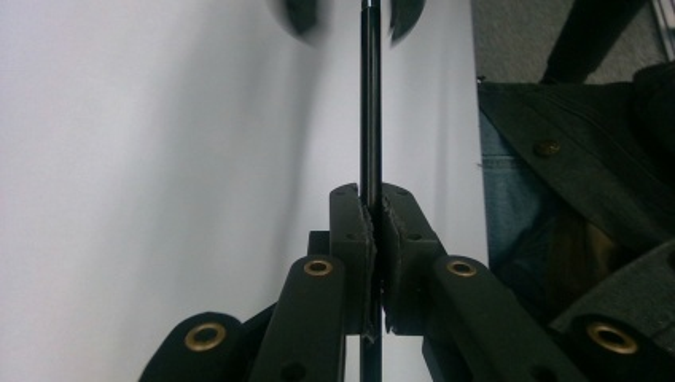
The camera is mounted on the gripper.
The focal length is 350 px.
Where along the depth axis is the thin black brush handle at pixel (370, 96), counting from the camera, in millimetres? 101
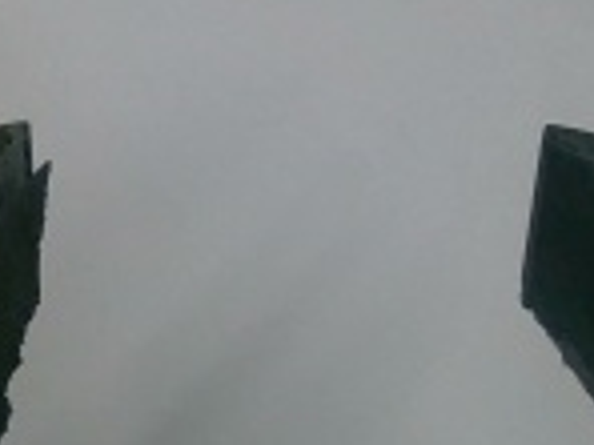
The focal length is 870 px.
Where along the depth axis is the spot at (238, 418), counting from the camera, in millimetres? 208
